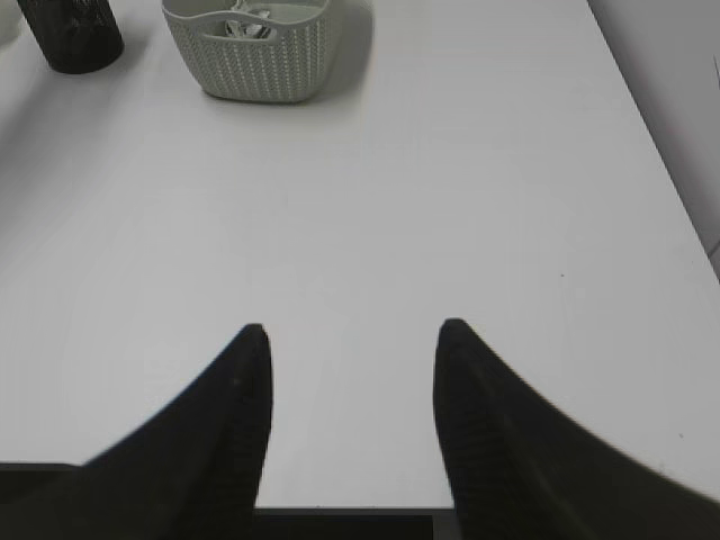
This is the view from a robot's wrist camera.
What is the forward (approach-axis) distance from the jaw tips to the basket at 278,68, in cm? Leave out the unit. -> 41.0
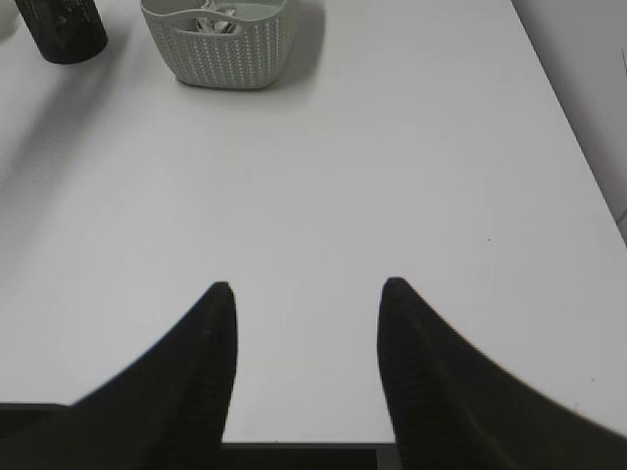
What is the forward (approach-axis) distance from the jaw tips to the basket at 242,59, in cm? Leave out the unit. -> 40.9
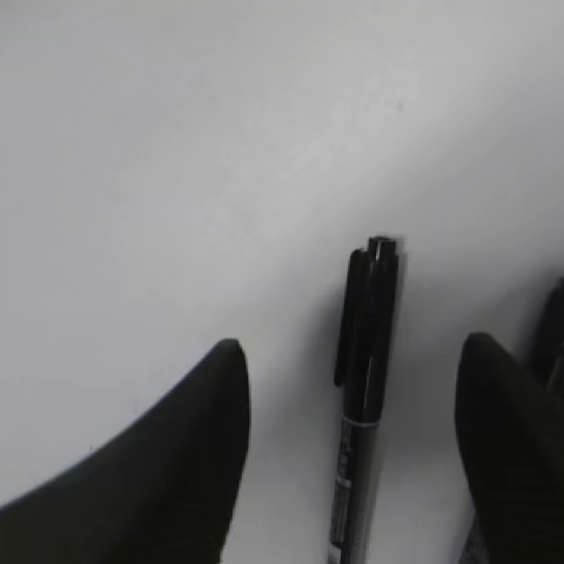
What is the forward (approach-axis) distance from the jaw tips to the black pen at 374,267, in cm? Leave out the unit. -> 3.8
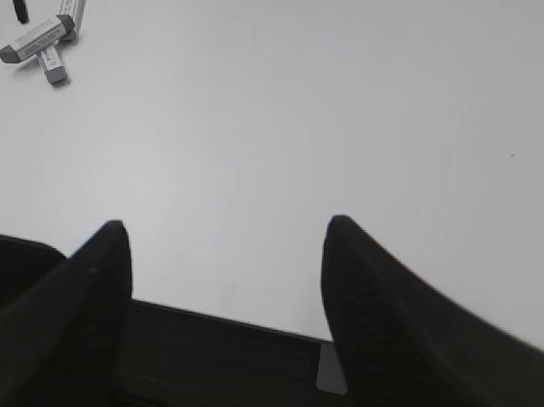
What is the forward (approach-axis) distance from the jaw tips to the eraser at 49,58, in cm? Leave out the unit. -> 30.1
